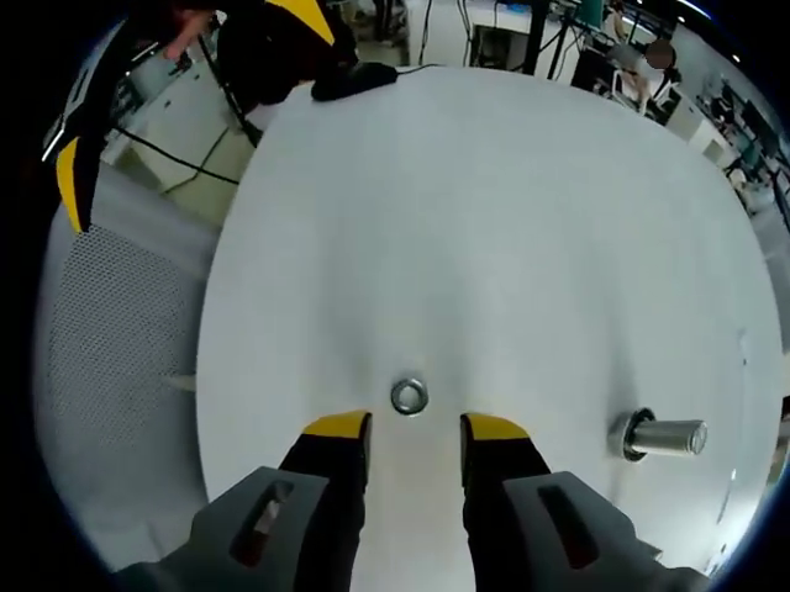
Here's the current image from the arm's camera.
Input: Width of the small metal washer at (407, 407) please.
A. 1.9cm
B. 3.9cm
Output: A. 1.9cm
